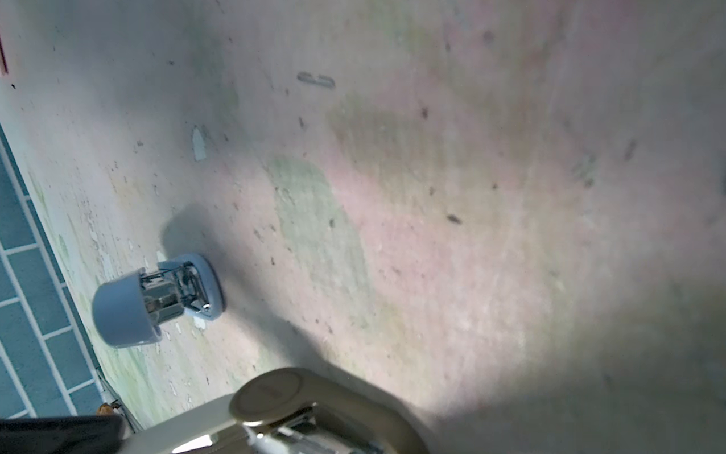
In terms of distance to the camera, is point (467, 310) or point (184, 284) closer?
point (467, 310)

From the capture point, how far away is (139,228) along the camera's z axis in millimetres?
232

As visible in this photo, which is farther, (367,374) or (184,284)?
(184,284)

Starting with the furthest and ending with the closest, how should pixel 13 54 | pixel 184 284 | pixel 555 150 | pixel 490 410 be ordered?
pixel 13 54
pixel 184 284
pixel 490 410
pixel 555 150

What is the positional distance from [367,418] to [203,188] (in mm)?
100

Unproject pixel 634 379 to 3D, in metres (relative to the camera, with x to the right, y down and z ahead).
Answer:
(0.042, 0.022, 0.054)

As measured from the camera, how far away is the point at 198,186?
156 mm

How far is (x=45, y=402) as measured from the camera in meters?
0.634

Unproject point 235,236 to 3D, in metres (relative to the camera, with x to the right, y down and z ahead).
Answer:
(-0.044, 0.004, 0.144)

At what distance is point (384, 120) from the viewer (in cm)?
7.9

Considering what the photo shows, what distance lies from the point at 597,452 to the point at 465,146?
0.056 m

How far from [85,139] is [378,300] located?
0.800 ft

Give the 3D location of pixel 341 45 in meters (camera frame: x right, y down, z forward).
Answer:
(-0.004, -0.034, 0.083)

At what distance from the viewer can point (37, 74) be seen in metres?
0.303

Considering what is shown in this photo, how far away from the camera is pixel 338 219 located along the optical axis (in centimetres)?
9.8

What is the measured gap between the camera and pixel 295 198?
110 mm

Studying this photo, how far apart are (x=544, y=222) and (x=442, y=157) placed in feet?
0.070

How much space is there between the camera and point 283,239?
0.120 meters

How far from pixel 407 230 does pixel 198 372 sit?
201 millimetres

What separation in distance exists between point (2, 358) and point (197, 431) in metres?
0.686

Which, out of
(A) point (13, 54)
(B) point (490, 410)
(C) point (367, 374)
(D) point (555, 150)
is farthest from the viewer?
(A) point (13, 54)

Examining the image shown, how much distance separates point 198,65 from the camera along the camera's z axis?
5.09 inches
